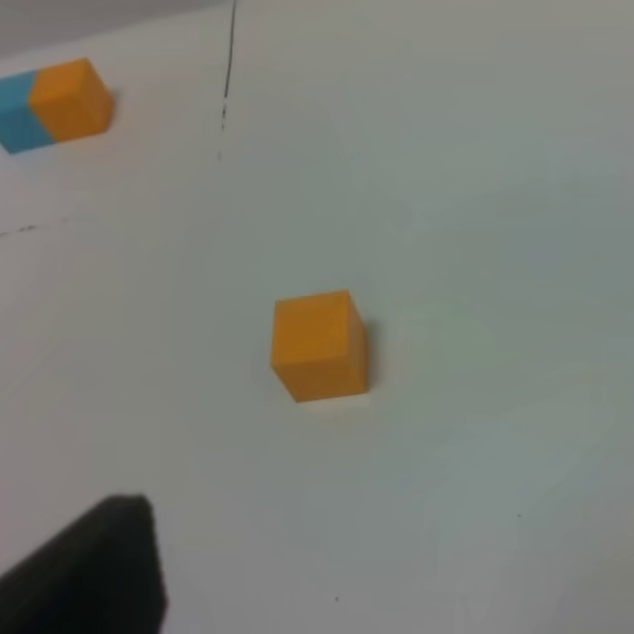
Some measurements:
Ignoring left-right and up-down, how far ahead of the fingers along the tool axis is the orange cube seen at (x=321, y=344)?
Answer:
About 217 mm
How far do I shift left or right to line up with the orange cube seen at (x=321, y=344)?
Answer:
Left by 36 mm
